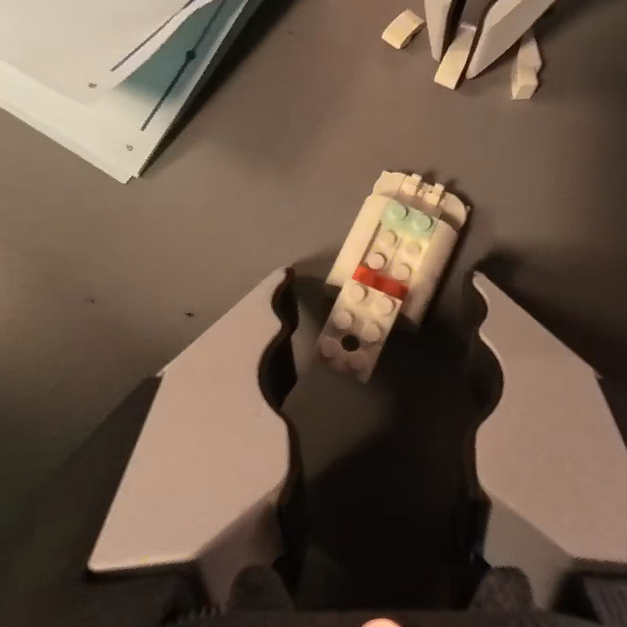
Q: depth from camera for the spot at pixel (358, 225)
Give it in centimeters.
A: 14.8 cm or so.
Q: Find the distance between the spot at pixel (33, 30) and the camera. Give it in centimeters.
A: It's roughly 15.6 cm from the lens.
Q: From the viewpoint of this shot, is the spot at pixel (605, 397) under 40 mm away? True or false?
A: False.
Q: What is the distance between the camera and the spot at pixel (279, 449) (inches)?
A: Depth: 3.1 in.
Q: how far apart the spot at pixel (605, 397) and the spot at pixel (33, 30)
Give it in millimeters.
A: My estimate is 180 mm.
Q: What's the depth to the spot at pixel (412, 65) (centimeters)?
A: It's about 17.7 cm away.
